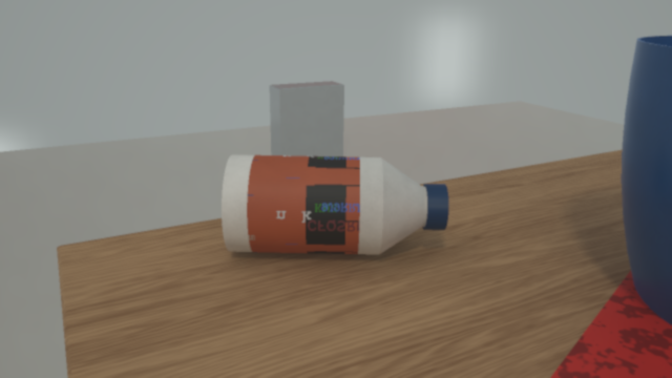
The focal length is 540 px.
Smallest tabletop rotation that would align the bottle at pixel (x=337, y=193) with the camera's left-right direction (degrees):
1
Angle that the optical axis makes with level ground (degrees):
20
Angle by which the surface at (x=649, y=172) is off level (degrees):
83
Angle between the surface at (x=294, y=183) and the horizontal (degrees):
45
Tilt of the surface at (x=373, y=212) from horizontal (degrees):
76
